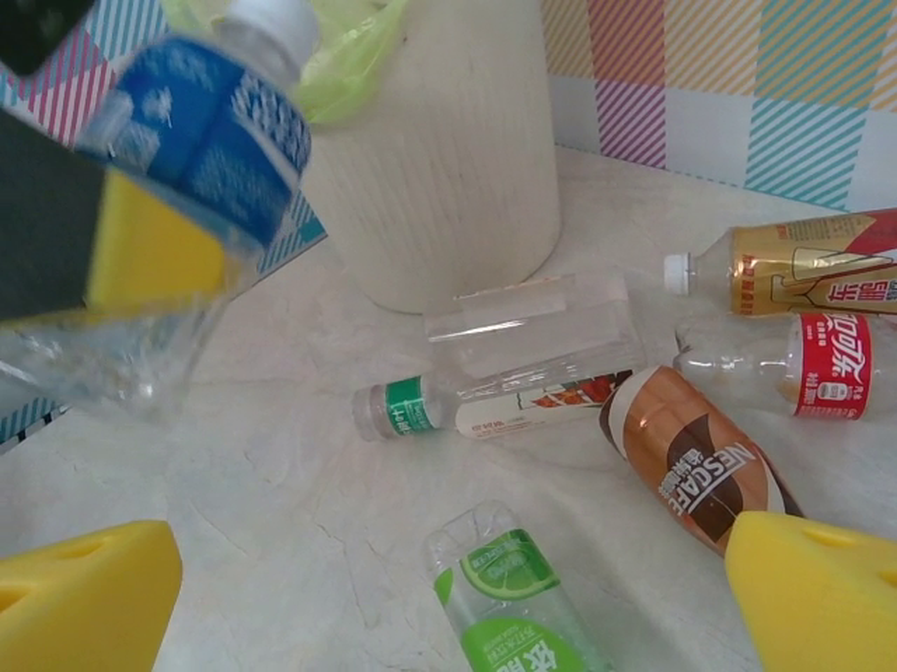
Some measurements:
Suppose someone stood far beyond both objects, looking straight back toward the camera. Which would be farther from them, the green-labelled bottle at pixel 526,602 or the held bottle at pixel 210,126?
Answer:
The held bottle.
If this photo were rotated 90 degrees counterclockwise, would the green-labelled bottle at pixel 526,602 be above or below the brown-labelled bottle at pixel 694,462?
Answer:
Below.
Should the camera pan right to bring the brown-labelled bottle at pixel 694,462 to the centre of the shot?
Answer:
Yes.
First claim: the held bottle at pixel 210,126 is nearer the camera than the brown-labelled bottle at pixel 694,462. Second claim: the brown-labelled bottle at pixel 694,462 is nearer the camera than the held bottle at pixel 210,126. Which is true, the second claim or the first claim?
Answer:
The first claim.
After a horizontal flip of this photo, the gripper would be on which side of the held bottle at pixel 210,126: left or right?
Answer:
Left.
When packing items in order from the camera's right side to its left side, would the gripper be packed before the held bottle at pixel 210,126?
Answer:
Yes.
